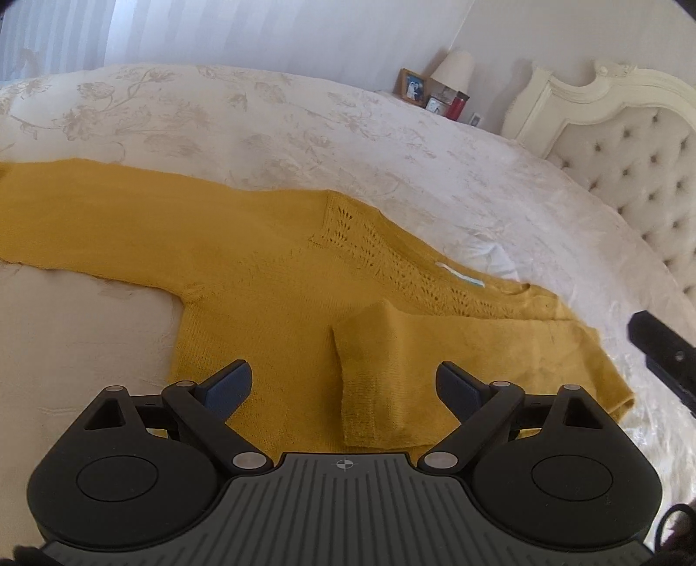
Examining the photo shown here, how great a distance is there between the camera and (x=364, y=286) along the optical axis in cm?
22.7

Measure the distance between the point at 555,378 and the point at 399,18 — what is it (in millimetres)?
1625

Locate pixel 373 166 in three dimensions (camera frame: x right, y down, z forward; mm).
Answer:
(38, -168, 409)

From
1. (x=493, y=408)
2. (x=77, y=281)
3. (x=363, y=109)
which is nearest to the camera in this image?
(x=493, y=408)

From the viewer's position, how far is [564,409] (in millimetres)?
72

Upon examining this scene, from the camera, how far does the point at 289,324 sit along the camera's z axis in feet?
0.592

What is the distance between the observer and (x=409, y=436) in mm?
160

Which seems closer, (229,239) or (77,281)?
(77,281)

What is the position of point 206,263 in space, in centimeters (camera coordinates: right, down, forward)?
(-8.4, -1.8, 18.4)

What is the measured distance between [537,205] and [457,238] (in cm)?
50.8

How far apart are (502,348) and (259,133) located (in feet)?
1.175

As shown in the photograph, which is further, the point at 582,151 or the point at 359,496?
the point at 582,151

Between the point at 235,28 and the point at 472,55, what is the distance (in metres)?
1.119

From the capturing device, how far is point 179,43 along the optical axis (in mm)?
759

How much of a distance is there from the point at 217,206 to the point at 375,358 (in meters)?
0.159

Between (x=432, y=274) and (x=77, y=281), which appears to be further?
(x=432, y=274)

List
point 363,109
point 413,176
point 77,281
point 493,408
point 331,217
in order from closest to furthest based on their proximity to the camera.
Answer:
point 493,408, point 77,281, point 331,217, point 413,176, point 363,109

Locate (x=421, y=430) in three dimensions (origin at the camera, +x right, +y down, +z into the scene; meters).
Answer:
(0.042, 0.075, 0.164)

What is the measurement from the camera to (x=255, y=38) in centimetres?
90.5

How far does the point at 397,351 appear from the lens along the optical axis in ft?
0.639

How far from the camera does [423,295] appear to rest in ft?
0.808

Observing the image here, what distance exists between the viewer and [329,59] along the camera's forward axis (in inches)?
45.15

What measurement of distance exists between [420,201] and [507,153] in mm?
795
